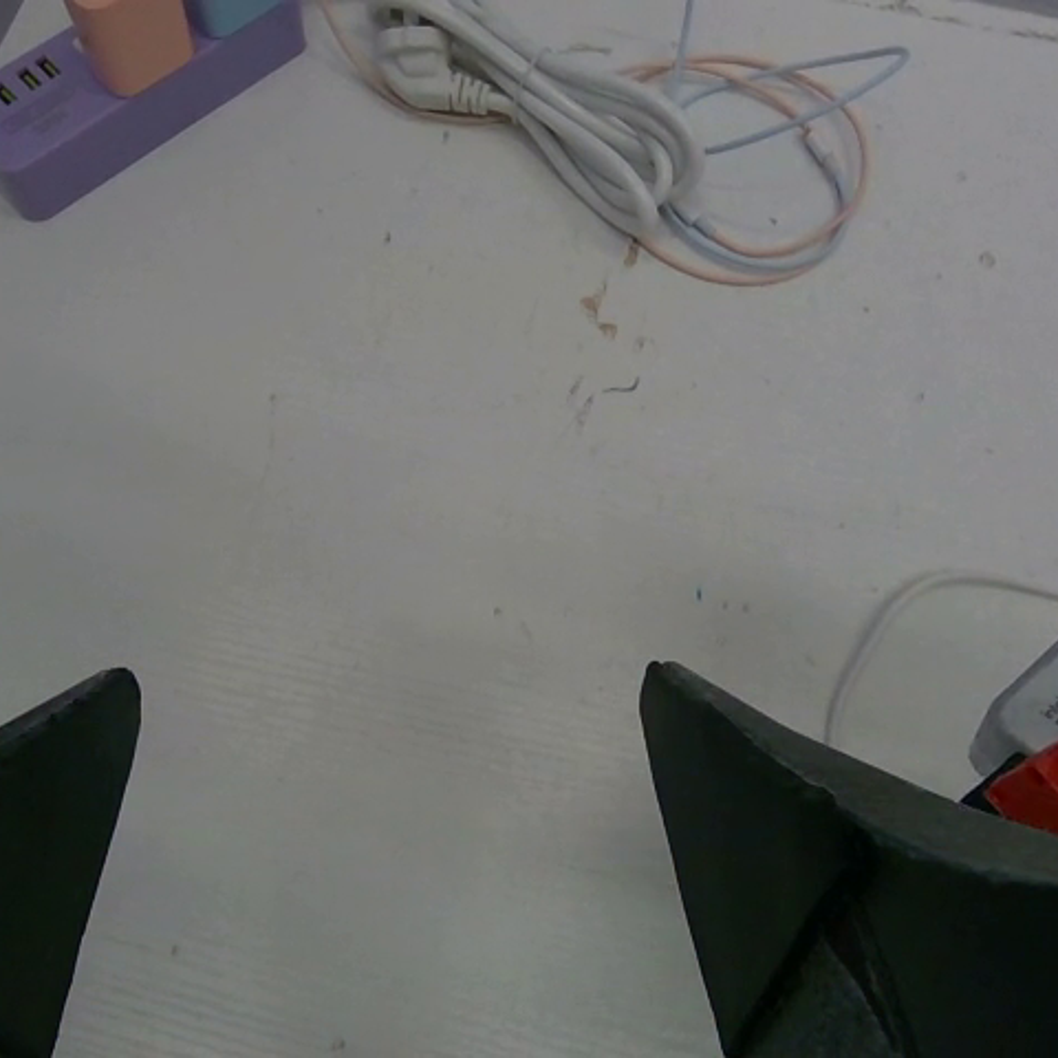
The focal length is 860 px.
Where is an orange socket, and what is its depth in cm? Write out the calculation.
Position in the image: (133, 38)
Edges: (84, 48), (192, 48)
Size in pixels = 192 - 84 = 108 px
True size ≈ 4.3 cm
Distance = focal length * true size / size in pixels = 860 * 4.3 / 108 = 34.2 cm
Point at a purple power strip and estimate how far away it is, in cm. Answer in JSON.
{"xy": [40, 126], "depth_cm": 34.8}
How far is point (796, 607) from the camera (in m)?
0.327
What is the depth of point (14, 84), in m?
0.353
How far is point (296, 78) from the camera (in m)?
0.399
